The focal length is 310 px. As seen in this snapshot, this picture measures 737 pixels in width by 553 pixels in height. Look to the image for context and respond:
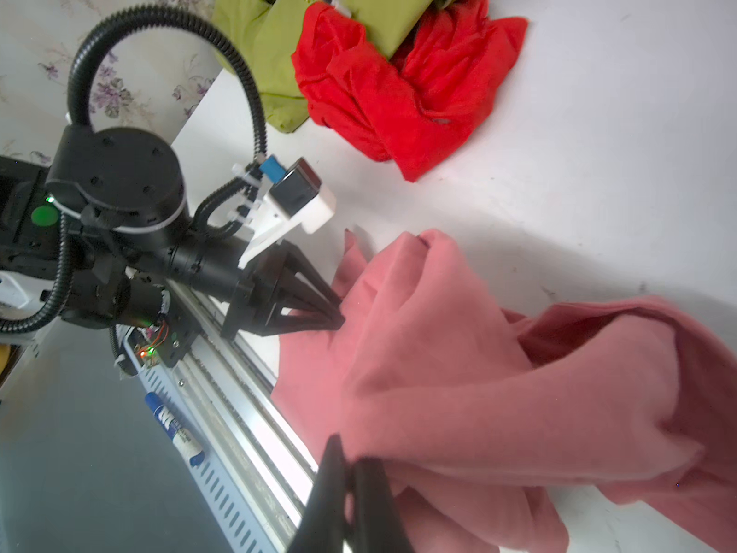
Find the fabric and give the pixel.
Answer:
[472, 383]

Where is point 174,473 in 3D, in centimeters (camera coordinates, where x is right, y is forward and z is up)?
(-24.6, 37.5, -23.3)

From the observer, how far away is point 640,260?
0.901ft

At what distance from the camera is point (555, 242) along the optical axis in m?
0.301

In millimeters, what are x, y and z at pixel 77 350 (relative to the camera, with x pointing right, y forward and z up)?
(-527, 522, -126)

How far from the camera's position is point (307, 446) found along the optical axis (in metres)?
0.322

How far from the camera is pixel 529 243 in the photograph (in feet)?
1.011

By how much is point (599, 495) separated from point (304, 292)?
26.2 cm

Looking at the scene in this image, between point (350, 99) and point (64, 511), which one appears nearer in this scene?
point (350, 99)

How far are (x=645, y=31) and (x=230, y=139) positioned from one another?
0.562 meters

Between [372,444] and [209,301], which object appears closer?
[372,444]

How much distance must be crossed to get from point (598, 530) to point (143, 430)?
20.12 inches

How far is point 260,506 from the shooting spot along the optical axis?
324 millimetres

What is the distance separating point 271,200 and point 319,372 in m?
0.172

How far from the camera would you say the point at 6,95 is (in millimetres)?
452

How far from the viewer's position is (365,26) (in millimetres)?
351

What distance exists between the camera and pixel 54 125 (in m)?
0.507

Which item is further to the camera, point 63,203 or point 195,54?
point 195,54
